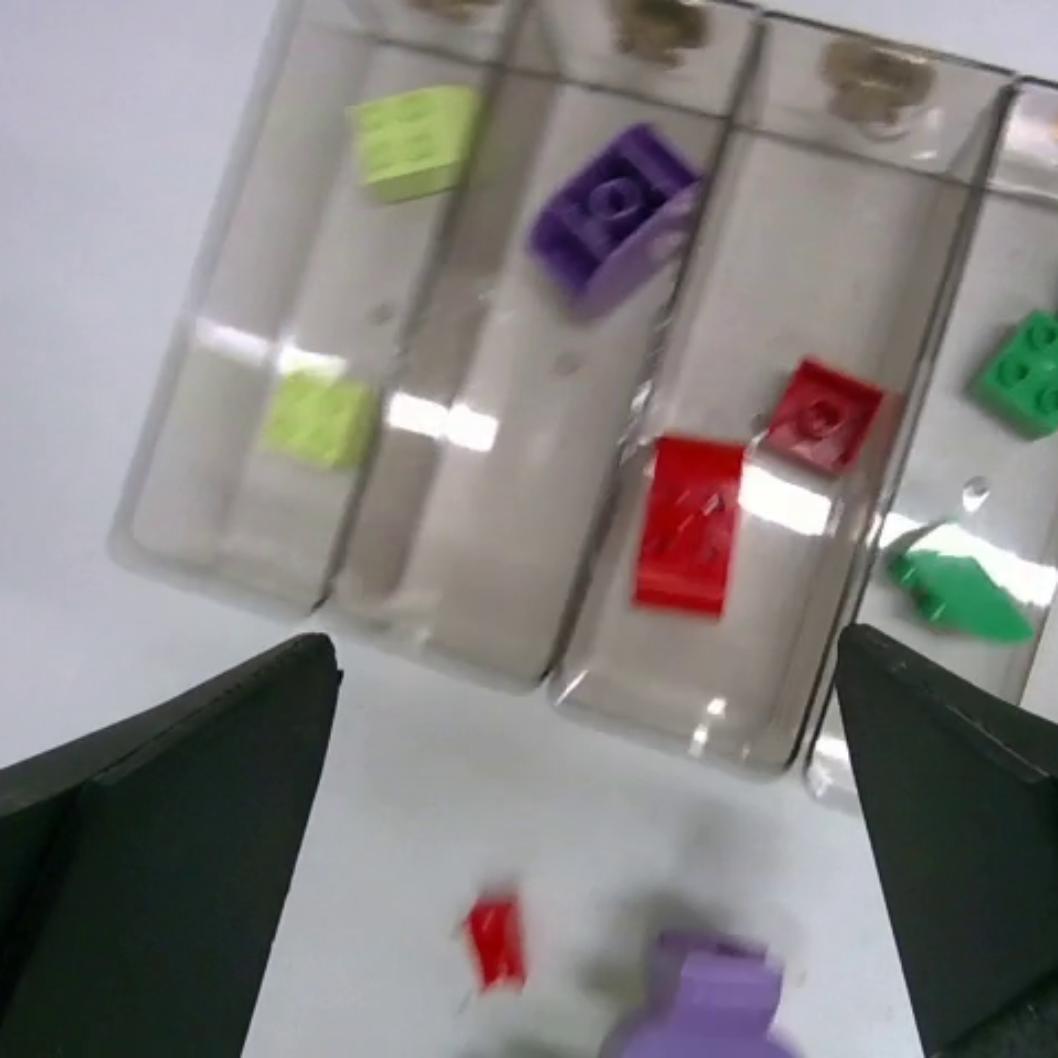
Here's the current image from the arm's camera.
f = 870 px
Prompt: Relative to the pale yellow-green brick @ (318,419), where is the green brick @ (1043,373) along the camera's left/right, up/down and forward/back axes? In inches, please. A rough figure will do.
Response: right 10 inches, up 1 inch, back 1 inch

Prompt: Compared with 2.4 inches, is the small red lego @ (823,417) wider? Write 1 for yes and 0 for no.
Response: 0

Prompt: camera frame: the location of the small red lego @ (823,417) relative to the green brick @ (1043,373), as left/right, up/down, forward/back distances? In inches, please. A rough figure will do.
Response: left 3 inches, down 1 inch, forward 1 inch

